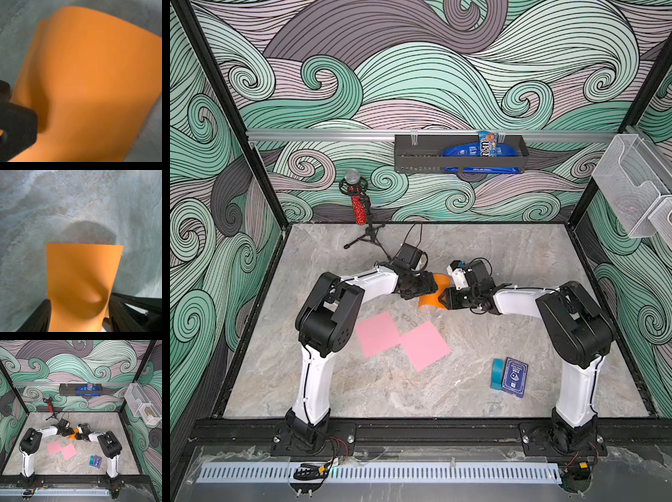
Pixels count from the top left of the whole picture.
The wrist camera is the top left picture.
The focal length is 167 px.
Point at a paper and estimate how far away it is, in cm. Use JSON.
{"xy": [95, 86], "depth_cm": 9.8}
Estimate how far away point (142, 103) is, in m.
0.093
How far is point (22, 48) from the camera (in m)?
0.135
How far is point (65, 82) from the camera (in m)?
0.104
